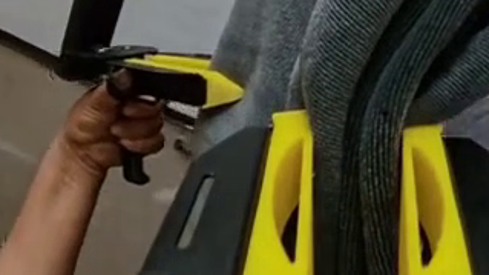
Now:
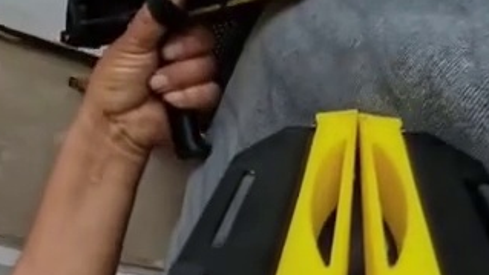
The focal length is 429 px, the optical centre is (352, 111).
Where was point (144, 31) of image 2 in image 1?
moved
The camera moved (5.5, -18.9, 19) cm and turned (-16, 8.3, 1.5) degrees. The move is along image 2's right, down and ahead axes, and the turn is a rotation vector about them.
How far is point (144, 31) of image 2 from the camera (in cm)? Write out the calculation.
In image 1: it moved, so can't triangulate
Estimated depth ~ 23.2 cm
